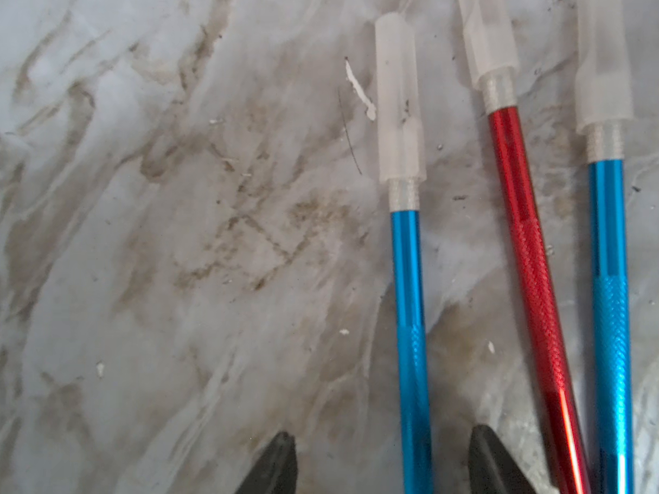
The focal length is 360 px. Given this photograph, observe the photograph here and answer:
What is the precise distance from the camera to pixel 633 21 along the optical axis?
8.8 centimetres

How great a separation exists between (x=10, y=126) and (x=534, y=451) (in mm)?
185

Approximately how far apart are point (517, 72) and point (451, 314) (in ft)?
0.206

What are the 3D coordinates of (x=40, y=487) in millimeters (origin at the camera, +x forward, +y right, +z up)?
(125, -86, -68)

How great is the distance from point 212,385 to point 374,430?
0.049 m

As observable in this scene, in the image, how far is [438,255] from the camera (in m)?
0.099

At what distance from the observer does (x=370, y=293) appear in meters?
0.103

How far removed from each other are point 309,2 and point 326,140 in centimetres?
4.0

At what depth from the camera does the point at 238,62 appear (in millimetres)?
116

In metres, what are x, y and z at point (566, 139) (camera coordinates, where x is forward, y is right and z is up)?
(0.091, 0.064, 0.027)

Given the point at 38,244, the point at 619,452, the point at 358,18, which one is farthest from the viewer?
the point at 38,244

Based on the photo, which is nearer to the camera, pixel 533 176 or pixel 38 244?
pixel 533 176

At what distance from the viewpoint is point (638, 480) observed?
8.4 cm

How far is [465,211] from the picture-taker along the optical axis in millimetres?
97

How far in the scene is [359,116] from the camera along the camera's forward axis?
0.106 metres

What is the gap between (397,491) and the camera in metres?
0.099

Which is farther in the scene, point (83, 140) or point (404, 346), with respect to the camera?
point (83, 140)

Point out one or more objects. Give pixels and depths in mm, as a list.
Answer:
- frosted cap (396,96): 100 mm
